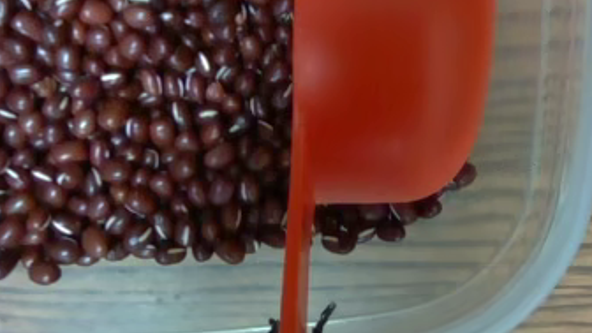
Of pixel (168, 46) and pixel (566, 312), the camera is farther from pixel (566, 312).
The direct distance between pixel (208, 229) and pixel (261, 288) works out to 2.3 inches.
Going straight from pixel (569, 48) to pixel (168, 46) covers 4.6 inches.
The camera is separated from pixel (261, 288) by 7.6 inches.
